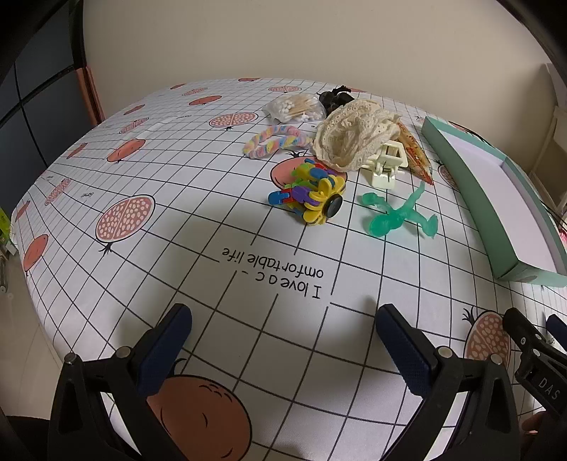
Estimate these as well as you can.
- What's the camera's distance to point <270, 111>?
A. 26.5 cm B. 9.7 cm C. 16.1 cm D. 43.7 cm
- A. 26.5 cm
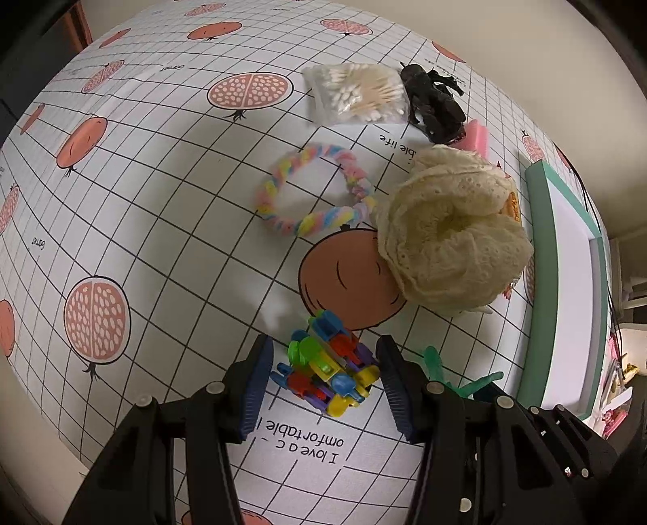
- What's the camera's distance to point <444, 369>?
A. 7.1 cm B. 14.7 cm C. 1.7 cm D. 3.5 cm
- B. 14.7 cm
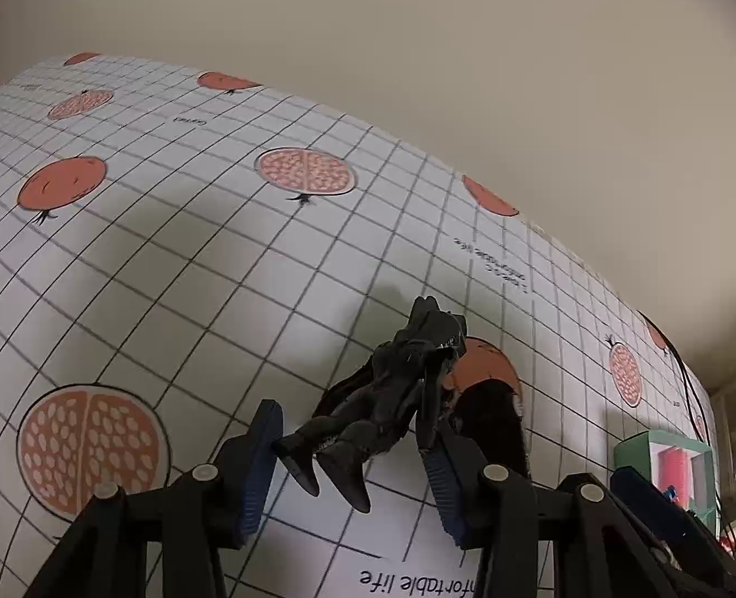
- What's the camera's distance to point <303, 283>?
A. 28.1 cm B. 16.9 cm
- B. 16.9 cm
